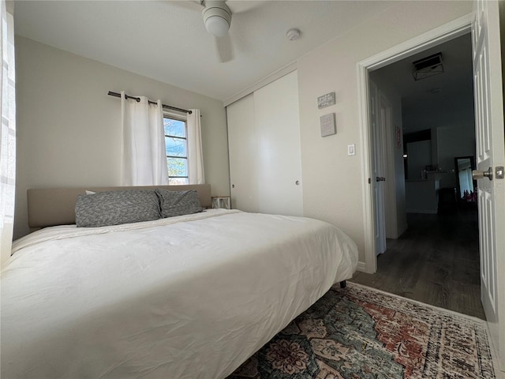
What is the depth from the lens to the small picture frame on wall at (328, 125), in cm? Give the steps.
Opposite edges: (328, 113), (328, 136)
Real size across the line of sight ≈ 26.1 cm
Size in the image = 136 - 113 = 23 px
Focal length ≈ 200 px
Depth = focal length * real size / size in the image = 200 * 26.1 / 23 = 227.0 cm
